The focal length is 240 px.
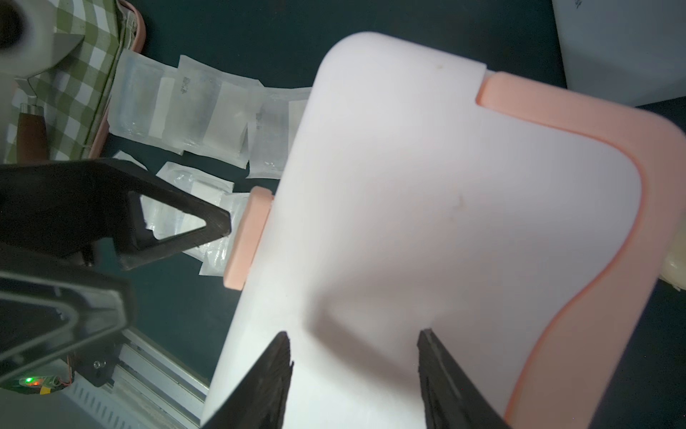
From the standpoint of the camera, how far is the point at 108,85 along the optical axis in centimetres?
32.3

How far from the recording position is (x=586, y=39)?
216 millimetres

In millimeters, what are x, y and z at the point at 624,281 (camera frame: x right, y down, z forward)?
(99, 24, 86)

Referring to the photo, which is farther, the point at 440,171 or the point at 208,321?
the point at 208,321

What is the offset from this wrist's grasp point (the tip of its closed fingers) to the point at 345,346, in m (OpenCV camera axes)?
(-0.002, 0.006, 0.012)

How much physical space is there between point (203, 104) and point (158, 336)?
28.7cm

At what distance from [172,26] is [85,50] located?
0.136 metres

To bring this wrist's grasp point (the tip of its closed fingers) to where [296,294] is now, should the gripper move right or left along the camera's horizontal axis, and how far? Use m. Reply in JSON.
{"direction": "left", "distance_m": 0.025}

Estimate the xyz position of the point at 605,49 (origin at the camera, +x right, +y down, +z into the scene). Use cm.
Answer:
(22.4, -13.2, 21.0)

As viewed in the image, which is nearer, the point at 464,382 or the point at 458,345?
the point at 464,382

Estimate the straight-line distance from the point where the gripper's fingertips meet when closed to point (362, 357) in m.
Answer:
0.015

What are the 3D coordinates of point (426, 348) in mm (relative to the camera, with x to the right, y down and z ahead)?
(27, 44, 83)

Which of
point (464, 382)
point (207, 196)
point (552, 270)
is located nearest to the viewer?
point (464, 382)

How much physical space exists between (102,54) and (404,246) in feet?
1.550

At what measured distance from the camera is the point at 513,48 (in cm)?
23.5

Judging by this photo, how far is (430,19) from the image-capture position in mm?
251

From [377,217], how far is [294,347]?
0.069 meters

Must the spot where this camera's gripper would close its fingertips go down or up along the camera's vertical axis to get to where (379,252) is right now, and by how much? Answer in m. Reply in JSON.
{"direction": "up", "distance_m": 0.033}

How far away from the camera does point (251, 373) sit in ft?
0.245

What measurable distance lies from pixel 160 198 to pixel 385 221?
12.9 cm

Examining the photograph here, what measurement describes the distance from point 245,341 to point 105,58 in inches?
16.86

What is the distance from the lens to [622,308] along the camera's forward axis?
0.282 feet

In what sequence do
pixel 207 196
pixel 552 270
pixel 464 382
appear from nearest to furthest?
pixel 464 382 → pixel 552 270 → pixel 207 196

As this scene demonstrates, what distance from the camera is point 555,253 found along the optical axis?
0.091 meters

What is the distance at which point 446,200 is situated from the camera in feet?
0.329

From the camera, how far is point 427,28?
0.824 ft
